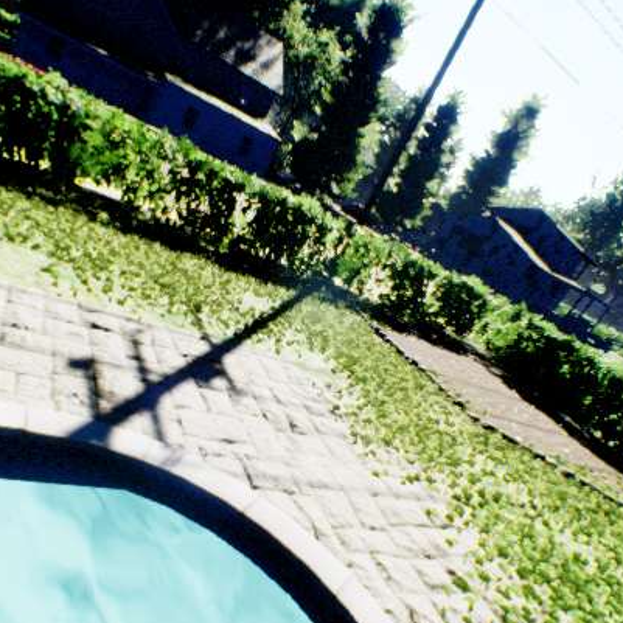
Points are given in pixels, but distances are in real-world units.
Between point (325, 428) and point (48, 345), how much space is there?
323 centimetres

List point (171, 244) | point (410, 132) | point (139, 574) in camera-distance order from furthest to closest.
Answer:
point (410, 132) > point (171, 244) > point (139, 574)

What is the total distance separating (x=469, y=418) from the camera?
917 centimetres

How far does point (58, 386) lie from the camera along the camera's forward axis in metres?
4.12

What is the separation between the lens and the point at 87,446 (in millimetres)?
3637

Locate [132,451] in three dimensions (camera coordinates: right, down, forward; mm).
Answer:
(-1433, 1122, 3772)

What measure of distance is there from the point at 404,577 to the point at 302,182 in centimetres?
3865

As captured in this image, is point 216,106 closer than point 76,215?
No

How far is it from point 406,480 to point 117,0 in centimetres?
4451

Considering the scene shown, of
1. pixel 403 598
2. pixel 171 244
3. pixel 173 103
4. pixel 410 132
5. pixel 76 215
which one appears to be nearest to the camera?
pixel 403 598

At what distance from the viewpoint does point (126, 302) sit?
6479mm

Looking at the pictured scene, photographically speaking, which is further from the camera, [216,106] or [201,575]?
[216,106]

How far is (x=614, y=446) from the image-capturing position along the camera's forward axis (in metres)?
12.5

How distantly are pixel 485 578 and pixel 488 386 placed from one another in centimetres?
850

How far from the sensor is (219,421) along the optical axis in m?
4.91

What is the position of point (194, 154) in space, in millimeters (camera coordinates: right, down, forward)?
(-2469, -3223, 10564)

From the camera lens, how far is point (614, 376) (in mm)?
13008

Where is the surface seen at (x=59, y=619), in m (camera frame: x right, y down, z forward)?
(-2.39, 2.92, 4.27)

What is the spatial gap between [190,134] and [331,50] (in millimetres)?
25054

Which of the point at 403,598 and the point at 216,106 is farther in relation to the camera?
the point at 216,106

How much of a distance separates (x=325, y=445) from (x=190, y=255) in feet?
19.2

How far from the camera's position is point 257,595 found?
3873mm

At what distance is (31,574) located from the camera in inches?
159
